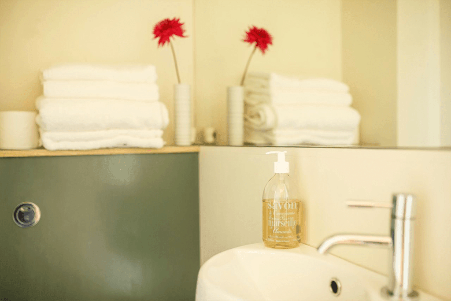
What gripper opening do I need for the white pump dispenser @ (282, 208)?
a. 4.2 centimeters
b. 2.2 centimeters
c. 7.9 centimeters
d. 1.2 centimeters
c
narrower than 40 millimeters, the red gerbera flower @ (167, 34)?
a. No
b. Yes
a
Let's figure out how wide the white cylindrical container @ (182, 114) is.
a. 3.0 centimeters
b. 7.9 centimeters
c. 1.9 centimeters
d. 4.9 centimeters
d
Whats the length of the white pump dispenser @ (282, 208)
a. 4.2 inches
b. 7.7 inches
b
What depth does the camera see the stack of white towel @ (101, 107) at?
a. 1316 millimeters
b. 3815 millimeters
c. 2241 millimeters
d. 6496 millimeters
a
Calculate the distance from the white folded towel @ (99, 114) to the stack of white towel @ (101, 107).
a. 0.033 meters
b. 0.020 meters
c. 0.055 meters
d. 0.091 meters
b
